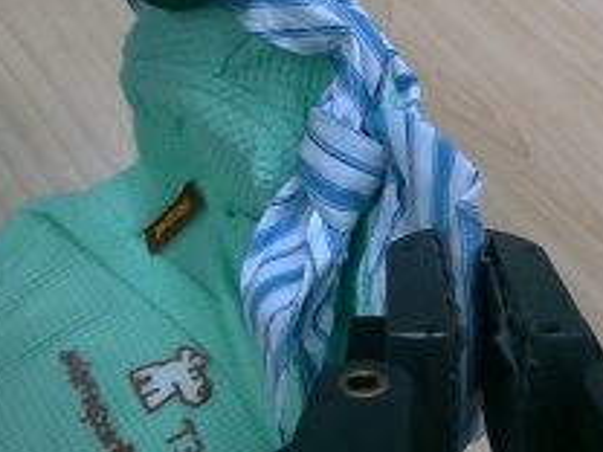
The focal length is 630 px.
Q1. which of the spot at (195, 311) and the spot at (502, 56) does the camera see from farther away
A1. the spot at (502, 56)

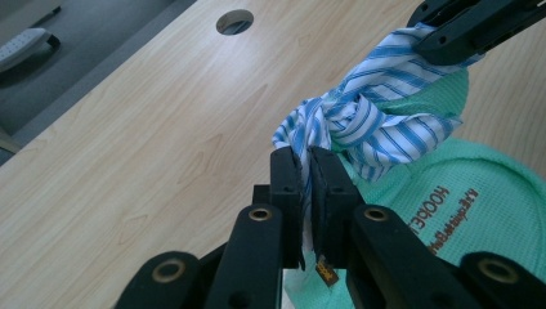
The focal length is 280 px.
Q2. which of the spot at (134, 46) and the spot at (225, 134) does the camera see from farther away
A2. the spot at (134, 46)

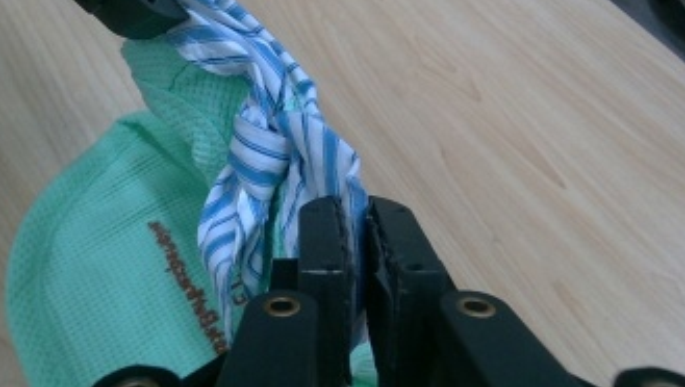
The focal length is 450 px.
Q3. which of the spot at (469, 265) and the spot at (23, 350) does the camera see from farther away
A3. the spot at (469, 265)

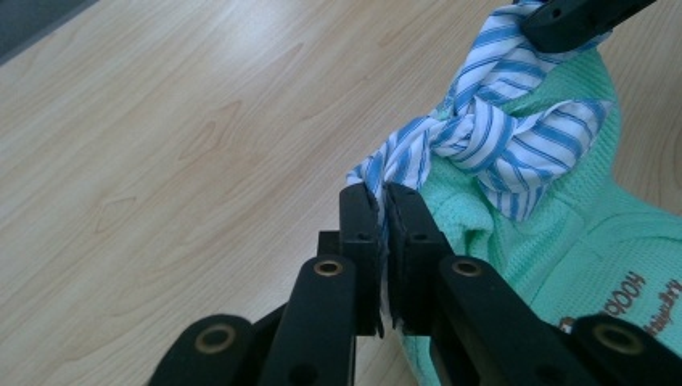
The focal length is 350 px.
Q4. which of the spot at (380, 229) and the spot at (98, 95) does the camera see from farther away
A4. the spot at (98, 95)

